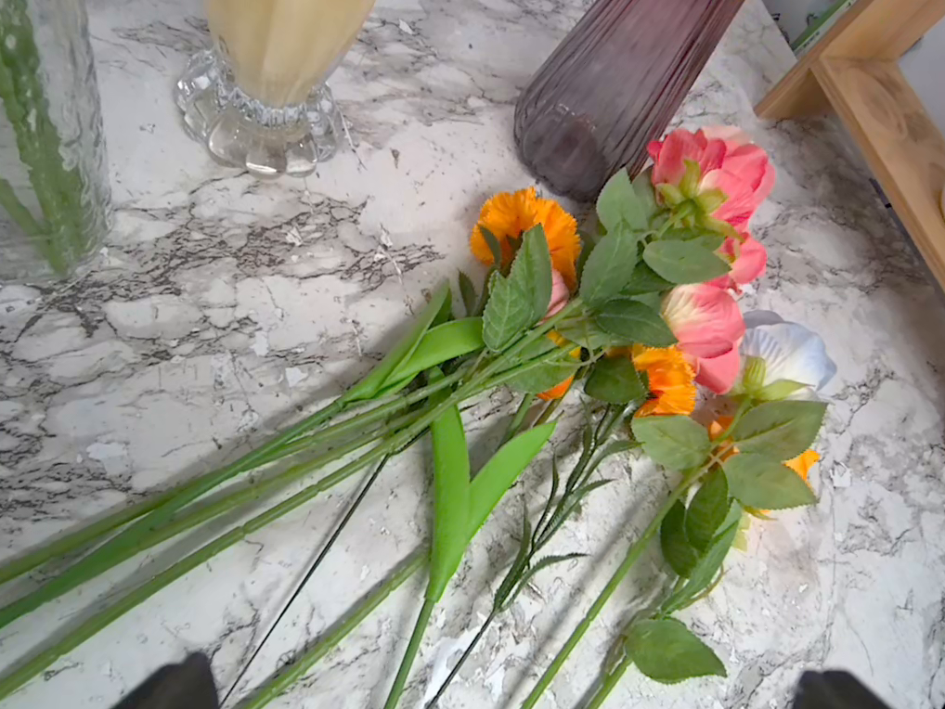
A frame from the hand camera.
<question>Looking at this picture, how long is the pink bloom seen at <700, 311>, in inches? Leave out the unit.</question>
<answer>2.4</answer>
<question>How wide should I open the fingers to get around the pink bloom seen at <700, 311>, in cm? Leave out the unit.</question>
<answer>4.4</answer>
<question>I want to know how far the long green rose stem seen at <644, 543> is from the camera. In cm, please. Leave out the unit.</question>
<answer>36.2</answer>
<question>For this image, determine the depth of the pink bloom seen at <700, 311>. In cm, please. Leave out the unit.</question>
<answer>37.0</answer>
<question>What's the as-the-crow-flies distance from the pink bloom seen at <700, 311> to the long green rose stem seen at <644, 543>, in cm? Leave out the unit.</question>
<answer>13.1</answer>
